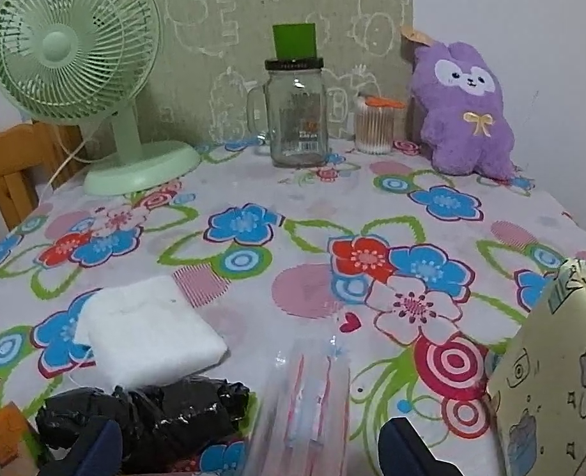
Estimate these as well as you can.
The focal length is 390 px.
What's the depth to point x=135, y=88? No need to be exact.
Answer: Around 0.41 m
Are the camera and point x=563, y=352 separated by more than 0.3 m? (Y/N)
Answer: N
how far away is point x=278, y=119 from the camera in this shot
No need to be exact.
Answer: Around 0.48 m
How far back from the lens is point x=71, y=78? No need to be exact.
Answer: Around 0.37 m
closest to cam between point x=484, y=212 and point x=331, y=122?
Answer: Point x=484, y=212
